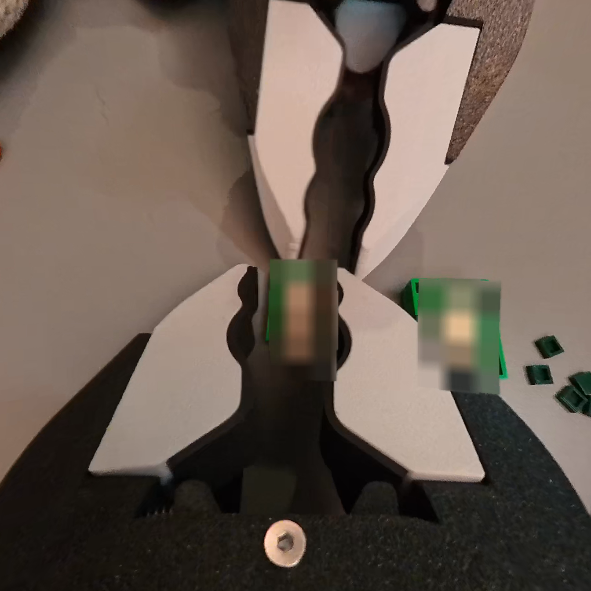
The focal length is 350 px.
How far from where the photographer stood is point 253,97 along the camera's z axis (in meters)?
0.124

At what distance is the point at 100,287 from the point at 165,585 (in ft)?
0.463

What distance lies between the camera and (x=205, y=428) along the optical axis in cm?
6.8

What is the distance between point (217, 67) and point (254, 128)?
11.4cm

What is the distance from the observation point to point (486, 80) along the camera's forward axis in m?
0.118

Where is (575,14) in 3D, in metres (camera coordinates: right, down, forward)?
(0.180, -0.181, 0.233)

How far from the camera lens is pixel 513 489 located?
60 millimetres

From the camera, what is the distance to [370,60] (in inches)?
5.75

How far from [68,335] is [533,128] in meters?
0.258

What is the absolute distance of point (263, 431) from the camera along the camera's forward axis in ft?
0.460

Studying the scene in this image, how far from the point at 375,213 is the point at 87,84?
0.185 m

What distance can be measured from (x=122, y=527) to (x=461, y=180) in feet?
0.649

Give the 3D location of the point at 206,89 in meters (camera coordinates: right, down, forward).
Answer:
(-0.051, -0.117, 0.202)

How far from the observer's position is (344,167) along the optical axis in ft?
0.611

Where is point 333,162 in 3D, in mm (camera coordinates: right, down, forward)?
(19, -69, 187)

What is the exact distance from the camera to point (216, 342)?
89mm

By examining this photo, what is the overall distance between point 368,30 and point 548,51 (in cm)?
15.9

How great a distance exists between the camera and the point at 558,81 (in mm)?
212
